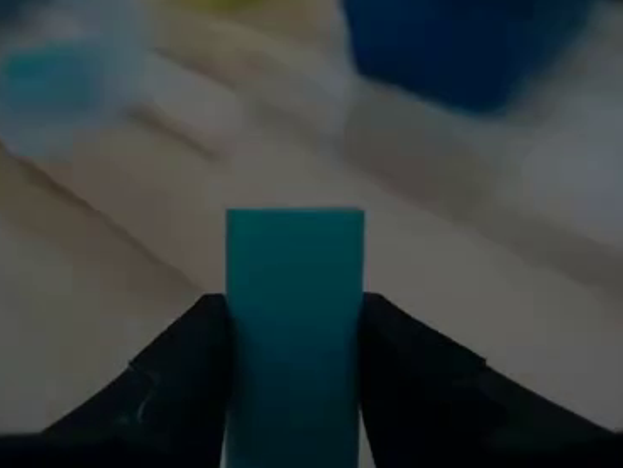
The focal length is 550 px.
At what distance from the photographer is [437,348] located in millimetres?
82

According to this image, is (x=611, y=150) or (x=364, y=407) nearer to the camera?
(x=364, y=407)

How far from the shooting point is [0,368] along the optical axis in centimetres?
25.2

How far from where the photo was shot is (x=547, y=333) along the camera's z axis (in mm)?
258

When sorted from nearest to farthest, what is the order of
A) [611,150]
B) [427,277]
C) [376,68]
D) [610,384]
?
[610,384], [427,277], [611,150], [376,68]

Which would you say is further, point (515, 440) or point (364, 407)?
point (364, 407)

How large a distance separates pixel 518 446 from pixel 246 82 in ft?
1.215

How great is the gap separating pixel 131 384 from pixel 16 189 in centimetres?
32.1

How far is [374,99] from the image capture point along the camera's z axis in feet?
1.232

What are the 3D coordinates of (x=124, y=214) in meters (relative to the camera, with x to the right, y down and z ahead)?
(-0.112, -0.012, 0.317)

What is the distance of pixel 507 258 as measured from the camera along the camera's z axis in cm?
28.5

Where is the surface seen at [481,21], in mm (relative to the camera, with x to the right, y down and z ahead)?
(93, -118, 315)

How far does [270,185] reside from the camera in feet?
1.069

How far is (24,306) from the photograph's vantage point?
276 millimetres

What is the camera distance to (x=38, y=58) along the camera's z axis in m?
0.411

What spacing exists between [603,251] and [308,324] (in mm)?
238

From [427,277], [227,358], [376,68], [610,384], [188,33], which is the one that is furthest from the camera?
[188,33]

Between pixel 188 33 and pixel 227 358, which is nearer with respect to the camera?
pixel 227 358

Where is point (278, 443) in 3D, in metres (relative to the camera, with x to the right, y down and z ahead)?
(-0.006, 0.035, 0.093)

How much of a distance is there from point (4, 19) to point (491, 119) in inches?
16.01

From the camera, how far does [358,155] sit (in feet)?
1.115

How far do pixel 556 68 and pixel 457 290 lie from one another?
0.201 metres

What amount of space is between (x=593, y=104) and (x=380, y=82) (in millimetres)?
131
